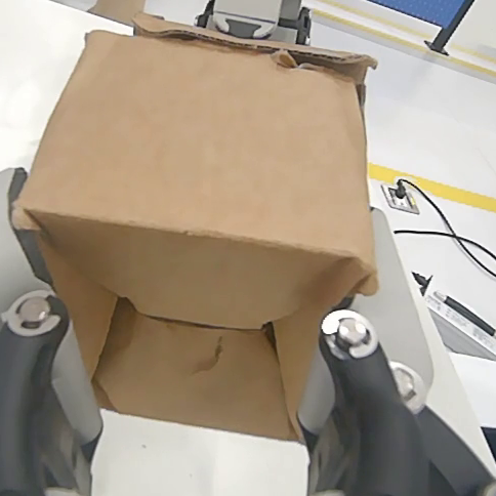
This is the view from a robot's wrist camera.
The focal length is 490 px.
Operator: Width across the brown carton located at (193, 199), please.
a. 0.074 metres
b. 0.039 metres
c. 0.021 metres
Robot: a. 0.074 metres
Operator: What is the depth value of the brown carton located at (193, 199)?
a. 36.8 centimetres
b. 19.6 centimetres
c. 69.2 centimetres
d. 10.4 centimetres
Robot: d. 10.4 centimetres
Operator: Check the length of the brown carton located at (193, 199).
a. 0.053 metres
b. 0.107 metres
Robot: b. 0.107 metres
